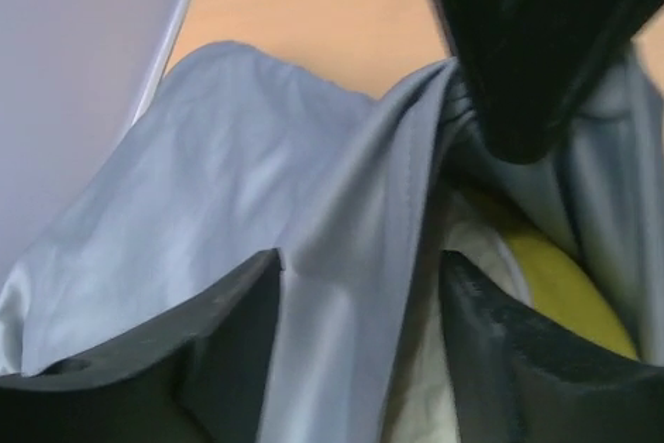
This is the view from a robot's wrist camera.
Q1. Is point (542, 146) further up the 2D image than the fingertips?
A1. Yes.

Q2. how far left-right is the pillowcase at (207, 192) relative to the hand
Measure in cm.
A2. My estimate is 12.4 centimeters to the left.

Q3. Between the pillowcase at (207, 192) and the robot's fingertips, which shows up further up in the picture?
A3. The pillowcase at (207, 192) is further up in the picture.

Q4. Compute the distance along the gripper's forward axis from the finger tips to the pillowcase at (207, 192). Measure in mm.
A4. That'd be 186 millimeters.

